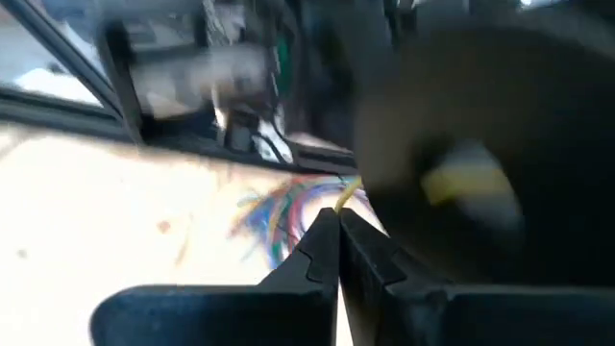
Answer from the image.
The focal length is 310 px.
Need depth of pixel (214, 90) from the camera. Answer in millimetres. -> 109
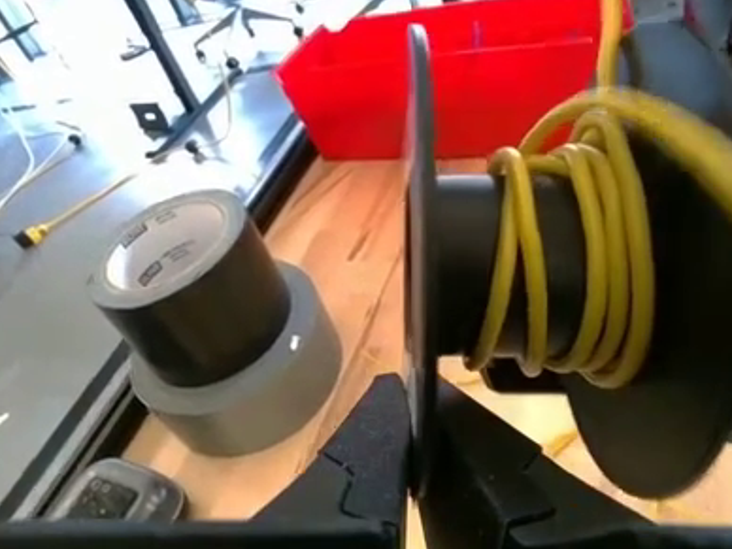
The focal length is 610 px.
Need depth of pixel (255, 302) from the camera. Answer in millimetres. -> 365
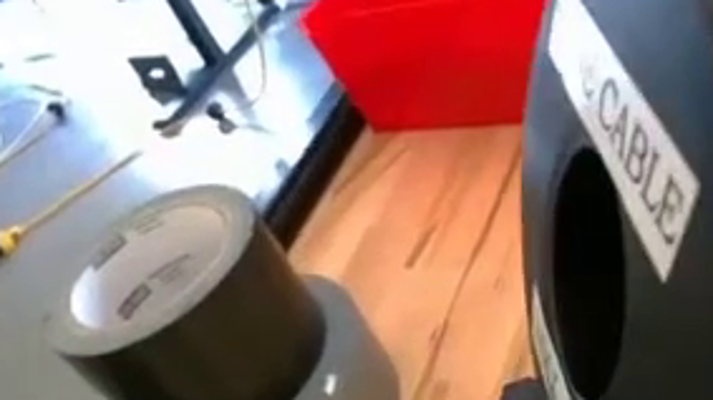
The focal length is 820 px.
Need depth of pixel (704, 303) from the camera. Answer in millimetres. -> 57
